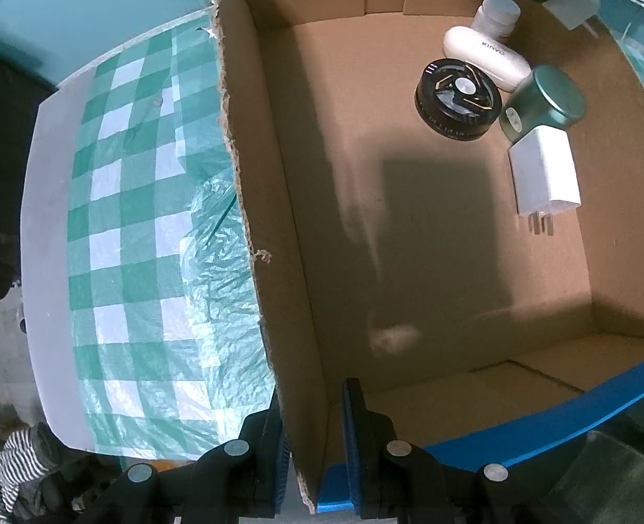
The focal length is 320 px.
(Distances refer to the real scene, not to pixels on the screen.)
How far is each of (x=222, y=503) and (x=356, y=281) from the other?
0.502 feet

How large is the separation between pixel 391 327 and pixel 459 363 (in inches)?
2.05

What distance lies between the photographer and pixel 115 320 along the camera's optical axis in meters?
0.20

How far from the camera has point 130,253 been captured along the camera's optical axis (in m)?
0.21

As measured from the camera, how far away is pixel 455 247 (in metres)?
0.19

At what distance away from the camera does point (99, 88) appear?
0.23 m

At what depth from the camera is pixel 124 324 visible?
202 mm

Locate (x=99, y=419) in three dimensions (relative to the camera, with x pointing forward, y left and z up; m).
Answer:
(0.195, 0.187, -0.125)

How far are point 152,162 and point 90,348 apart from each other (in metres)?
0.16

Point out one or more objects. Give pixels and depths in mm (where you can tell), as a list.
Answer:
- white oval case (485, 57): 179 mm
- white bottle (498, 12)
- black round tin (457, 98): 170 mm
- white plug adapter (548, 171): 150 mm
- teal metal cylinder (543, 104): 143 mm

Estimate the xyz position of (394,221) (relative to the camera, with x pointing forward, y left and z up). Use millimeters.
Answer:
(195, -45, 26)

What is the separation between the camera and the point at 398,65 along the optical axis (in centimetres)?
20.7

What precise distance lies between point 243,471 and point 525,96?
243 millimetres

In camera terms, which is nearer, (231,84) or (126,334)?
(231,84)

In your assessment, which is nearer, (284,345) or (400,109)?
(284,345)

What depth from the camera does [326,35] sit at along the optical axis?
213mm

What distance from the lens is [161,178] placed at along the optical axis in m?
0.21

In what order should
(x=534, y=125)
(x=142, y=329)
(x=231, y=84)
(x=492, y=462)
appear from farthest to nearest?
1. (x=142, y=329)
2. (x=534, y=125)
3. (x=231, y=84)
4. (x=492, y=462)
